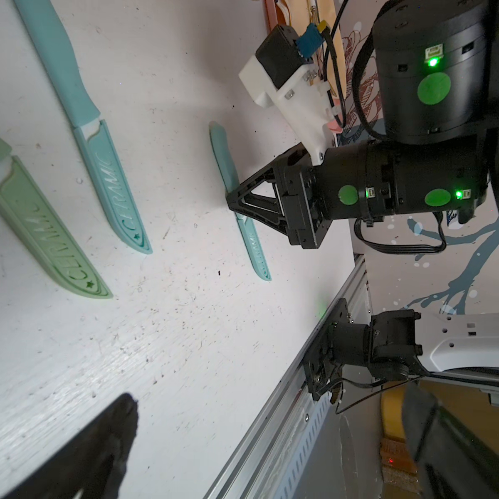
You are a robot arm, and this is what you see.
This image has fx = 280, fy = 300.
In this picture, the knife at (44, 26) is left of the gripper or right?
left
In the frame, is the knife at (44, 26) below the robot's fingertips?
No.
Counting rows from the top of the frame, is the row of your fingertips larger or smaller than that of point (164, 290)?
The row number is larger for the fingertips.
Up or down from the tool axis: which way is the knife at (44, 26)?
Go up.
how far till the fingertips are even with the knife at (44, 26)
5.0 inches or so.
